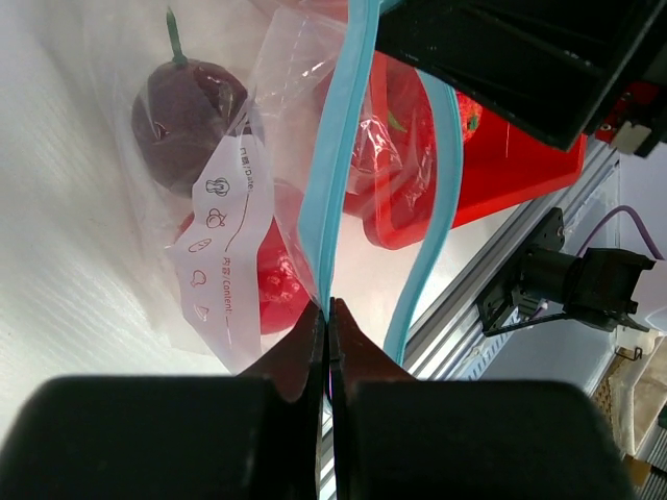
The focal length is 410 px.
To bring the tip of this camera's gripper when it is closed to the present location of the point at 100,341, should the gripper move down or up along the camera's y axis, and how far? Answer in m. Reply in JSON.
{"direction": "down", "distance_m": 0.032}

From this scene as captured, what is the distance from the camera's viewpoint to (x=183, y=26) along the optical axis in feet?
0.746

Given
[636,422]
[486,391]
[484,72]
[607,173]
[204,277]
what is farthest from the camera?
[636,422]

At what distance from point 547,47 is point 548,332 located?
2.082 ft

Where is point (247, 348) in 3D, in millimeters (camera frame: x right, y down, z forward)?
(-40, 43, 185)

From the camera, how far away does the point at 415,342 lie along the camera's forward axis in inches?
17.35

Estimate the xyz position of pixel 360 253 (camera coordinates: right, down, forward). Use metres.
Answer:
(0.022, 0.000, 0.353)

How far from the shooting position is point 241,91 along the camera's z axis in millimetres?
237

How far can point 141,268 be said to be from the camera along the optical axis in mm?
243

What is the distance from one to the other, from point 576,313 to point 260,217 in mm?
438

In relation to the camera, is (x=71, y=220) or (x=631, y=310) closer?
(x=71, y=220)

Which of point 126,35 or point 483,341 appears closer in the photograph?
point 126,35

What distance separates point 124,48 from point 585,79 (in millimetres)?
215

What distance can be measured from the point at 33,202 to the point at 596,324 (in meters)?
0.518

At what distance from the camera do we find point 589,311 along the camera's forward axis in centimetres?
45.3

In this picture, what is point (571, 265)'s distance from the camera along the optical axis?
48.0 centimetres

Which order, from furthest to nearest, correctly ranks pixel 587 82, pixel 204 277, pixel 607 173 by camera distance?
pixel 607 173 > pixel 204 277 > pixel 587 82

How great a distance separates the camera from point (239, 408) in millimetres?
31

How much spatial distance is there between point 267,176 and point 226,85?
0.093 m

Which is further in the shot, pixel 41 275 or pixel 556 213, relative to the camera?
pixel 556 213

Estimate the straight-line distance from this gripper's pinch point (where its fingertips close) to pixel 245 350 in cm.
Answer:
5.9

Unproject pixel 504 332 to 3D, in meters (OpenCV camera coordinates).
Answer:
(0.224, 0.104, 0.534)

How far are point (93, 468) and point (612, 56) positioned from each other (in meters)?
0.137

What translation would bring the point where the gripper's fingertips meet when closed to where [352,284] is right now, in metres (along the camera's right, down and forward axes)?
(0.017, 0.008, 0.207)

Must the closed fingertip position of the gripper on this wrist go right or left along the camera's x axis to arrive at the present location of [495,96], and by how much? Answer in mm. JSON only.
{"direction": "right", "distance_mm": 55}

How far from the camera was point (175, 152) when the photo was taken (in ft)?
0.735

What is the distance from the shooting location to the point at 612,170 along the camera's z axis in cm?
66.6
